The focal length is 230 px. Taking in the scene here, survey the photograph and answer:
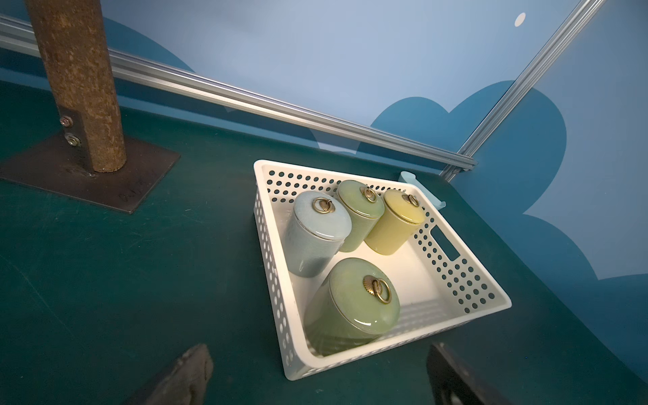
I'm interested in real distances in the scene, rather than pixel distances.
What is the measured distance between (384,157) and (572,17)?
1.777ft

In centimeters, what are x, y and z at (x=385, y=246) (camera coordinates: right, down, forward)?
(11.1, 4.5, 38.5)

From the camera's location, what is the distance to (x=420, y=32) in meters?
0.491

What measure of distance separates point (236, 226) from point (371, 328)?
219 millimetres

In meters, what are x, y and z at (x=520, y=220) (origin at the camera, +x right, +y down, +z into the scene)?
(0.581, 0.004, 0.654)

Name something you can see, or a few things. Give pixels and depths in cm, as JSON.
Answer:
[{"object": "green canister", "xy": [350, 301], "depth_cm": 20.2}]

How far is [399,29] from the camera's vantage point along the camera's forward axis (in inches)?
18.63

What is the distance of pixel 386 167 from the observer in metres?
0.659

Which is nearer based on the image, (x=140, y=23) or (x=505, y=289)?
(x=140, y=23)

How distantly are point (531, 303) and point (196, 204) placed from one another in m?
0.675

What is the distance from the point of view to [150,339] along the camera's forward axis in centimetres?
20.5

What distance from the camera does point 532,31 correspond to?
57.8 centimetres

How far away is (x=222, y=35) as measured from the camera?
0.391m

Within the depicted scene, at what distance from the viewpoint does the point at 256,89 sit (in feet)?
1.524

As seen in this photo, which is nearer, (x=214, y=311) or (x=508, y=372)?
(x=214, y=311)

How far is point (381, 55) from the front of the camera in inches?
19.59

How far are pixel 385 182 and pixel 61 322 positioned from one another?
431 millimetres

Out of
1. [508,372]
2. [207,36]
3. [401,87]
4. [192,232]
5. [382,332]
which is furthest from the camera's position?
[401,87]
